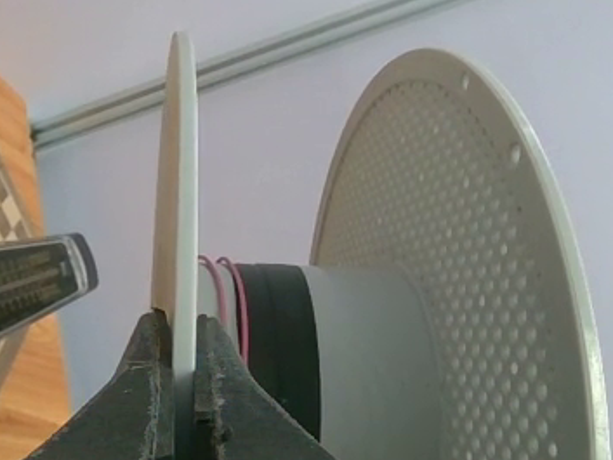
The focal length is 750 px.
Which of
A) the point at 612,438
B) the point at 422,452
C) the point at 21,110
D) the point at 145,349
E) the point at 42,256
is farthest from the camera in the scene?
the point at 21,110

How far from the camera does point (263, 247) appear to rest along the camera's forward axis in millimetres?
949

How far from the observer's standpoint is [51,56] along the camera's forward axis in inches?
35.58

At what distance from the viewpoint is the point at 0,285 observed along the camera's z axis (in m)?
0.430

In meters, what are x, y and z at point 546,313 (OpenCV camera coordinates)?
(0.041, 0.015, 0.137)

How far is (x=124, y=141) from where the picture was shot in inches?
40.30

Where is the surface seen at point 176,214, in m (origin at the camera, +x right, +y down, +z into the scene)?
(-0.022, -0.003, 0.125)

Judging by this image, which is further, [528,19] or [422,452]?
[528,19]

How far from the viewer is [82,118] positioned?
3.347ft

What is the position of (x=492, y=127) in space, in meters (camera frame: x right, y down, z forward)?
(0.037, -0.021, 0.161)

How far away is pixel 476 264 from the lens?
6.38 inches

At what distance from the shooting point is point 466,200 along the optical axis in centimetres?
17.0

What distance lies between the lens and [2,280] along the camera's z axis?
0.430 metres

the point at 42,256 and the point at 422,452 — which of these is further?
the point at 42,256

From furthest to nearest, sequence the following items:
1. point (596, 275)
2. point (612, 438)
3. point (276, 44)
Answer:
point (276, 44) > point (596, 275) > point (612, 438)

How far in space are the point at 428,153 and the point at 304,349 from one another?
0.057 meters

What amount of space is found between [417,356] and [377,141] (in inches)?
2.82

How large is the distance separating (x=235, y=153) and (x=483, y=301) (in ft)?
2.800

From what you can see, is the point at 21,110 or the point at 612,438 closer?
the point at 612,438

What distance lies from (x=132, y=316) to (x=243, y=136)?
0.915 ft

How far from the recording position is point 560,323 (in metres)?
0.134

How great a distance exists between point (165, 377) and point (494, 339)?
72 millimetres

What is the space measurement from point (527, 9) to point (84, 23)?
545mm
